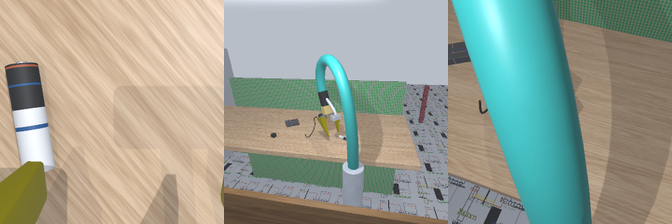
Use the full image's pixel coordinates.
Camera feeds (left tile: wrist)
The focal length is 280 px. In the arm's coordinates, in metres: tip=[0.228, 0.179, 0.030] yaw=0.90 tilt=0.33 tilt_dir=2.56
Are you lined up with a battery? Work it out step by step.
Battery: at (30, 113)
Spot straight below the gripper: (137, 153)
Offset right in the picture ≈ -0.048 m
Offset up in the picture ≈ 0.020 m
Picture right, in the arm's axes = (cos(yaw), sin(yaw)) = (cos(0.90), sin(0.90)) = (0.622, 0.783)
Picture up, in the arm's axes = (-sin(yaw), cos(yaw)) = (-0.783, 0.622)
Move = offset right × picture right + offset up × picture up = -0.048 × (0.622, 0.783) + 0.020 × (-0.783, 0.622) = (-0.046, -0.025) m
Target = tip + move = (0.228, 0.179) + (-0.046, -0.025) = (0.182, 0.154) m
Length of the move = √((-0.046)² + (-0.025)²) = 0.052 m
Lined up (within 0.02 m)? 0.052 ≥ 0.02, so no
